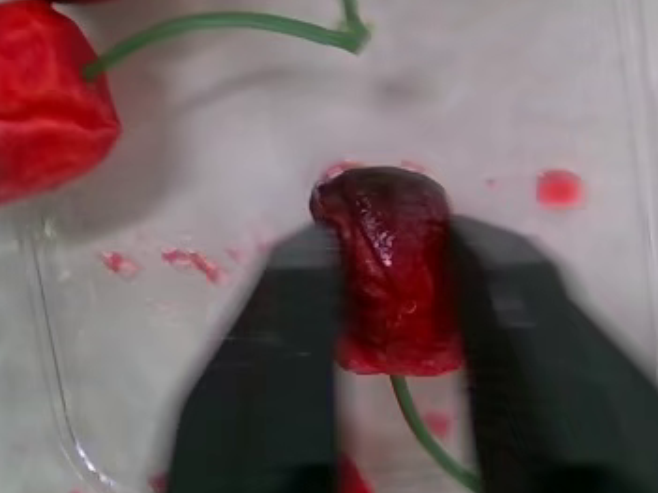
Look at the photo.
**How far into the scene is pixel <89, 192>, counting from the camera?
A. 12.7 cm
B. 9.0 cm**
A

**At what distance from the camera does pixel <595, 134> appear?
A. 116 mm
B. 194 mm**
A

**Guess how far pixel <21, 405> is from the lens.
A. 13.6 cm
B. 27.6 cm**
A

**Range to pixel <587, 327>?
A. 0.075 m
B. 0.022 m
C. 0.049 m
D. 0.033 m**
A

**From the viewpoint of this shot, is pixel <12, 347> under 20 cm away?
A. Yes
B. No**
A

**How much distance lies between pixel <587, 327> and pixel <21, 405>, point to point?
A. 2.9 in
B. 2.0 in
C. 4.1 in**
C

